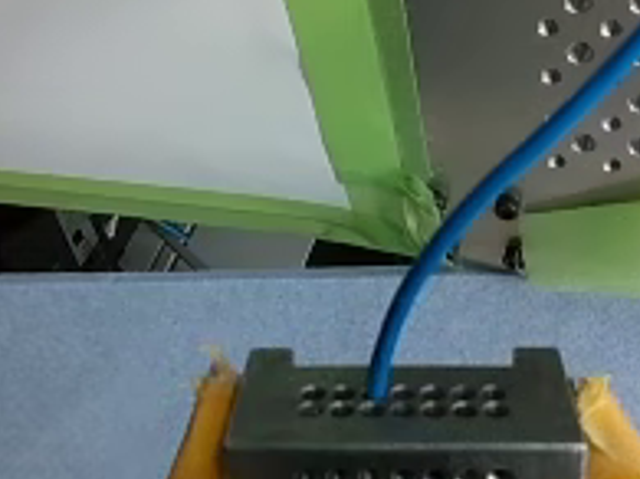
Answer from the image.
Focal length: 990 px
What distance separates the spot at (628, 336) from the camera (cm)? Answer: 43.8 cm.
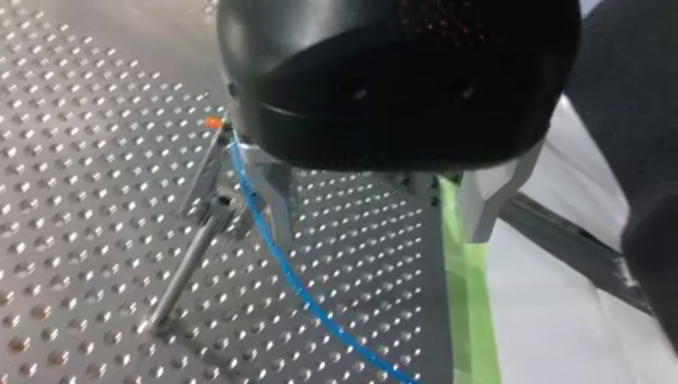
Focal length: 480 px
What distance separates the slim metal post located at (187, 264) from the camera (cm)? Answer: 25.2 cm.
